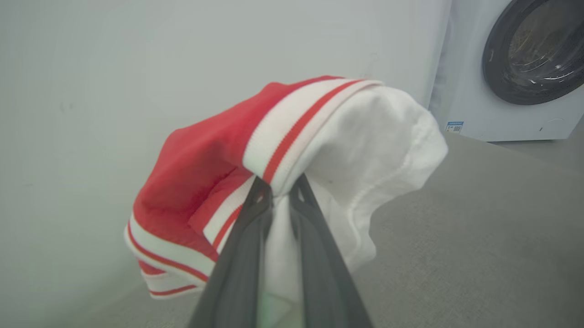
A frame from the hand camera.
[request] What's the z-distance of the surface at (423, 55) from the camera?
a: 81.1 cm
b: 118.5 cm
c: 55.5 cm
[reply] a
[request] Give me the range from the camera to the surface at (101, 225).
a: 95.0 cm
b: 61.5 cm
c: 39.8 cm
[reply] c
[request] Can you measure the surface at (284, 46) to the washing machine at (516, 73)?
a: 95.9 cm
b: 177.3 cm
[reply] a
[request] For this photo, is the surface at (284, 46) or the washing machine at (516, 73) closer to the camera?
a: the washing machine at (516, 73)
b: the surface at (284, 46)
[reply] b
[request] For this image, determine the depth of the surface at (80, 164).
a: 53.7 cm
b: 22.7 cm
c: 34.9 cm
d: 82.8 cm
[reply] c
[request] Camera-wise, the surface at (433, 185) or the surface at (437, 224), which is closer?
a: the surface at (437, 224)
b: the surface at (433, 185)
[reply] a
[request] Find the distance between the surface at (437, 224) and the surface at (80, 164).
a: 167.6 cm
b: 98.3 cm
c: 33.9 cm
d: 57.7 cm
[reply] d
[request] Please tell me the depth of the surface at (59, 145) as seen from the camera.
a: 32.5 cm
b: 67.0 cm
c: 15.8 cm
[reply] a
